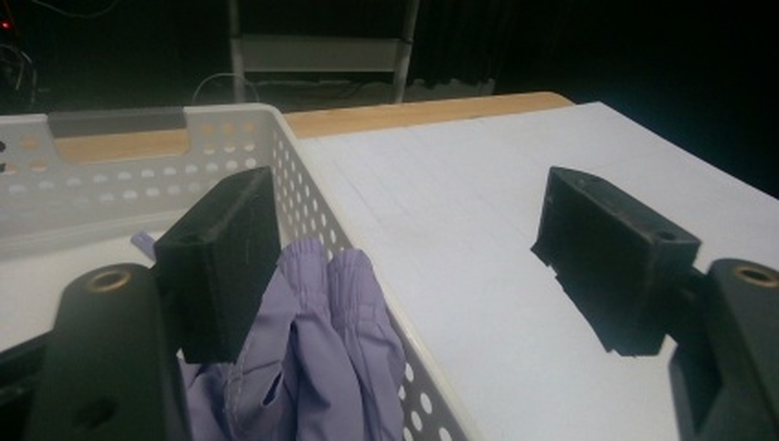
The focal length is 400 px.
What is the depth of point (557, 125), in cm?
59.0
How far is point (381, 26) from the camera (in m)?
1.77
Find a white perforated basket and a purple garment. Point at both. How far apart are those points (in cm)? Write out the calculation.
White perforated basket: at (72, 204), depth ≈ 28.2 cm
Purple garment: at (359, 307), depth ≈ 16.8 cm
Difference in the image plane ≈ 21.9 cm
Depth difference = 28.2 - 16.8 = 11.4 cm
Total distance = √(difference in the image plane² + depth difference²) = √(21.9² + 11.4²) = 24.7 cm
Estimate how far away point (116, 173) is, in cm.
28.4
